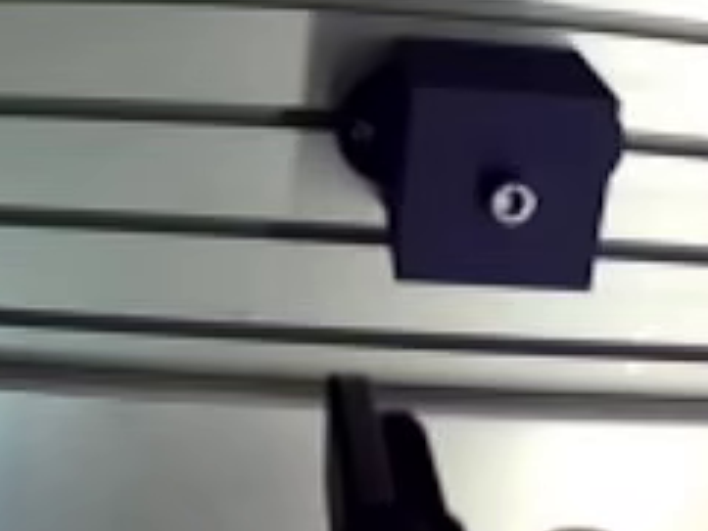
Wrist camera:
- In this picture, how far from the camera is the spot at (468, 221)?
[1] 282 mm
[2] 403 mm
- [2]
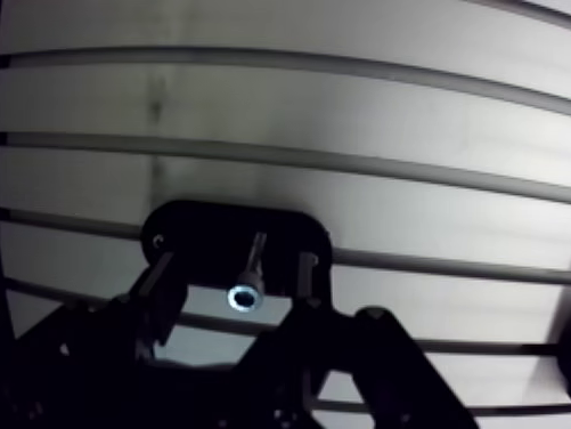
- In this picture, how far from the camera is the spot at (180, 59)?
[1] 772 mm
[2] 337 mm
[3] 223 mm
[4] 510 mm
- [3]
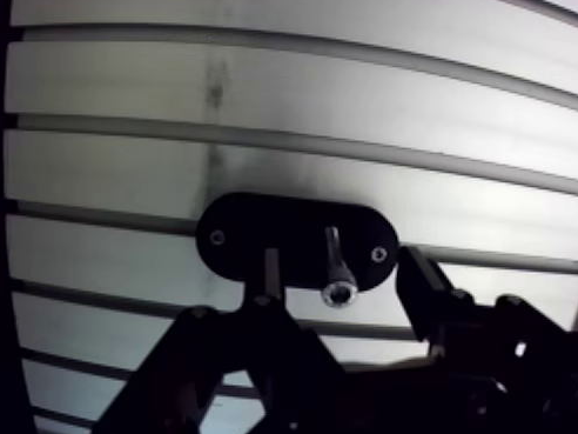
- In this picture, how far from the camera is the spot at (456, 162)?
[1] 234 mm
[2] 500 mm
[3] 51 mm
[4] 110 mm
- [1]
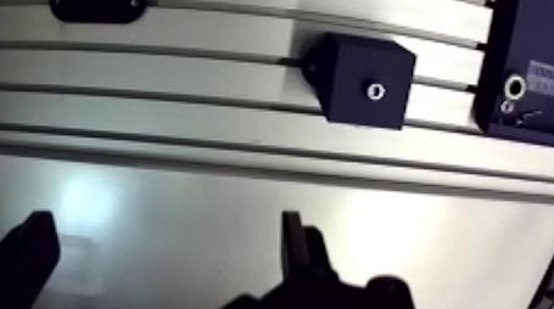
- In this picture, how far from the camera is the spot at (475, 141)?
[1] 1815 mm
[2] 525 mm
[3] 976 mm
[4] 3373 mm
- [2]
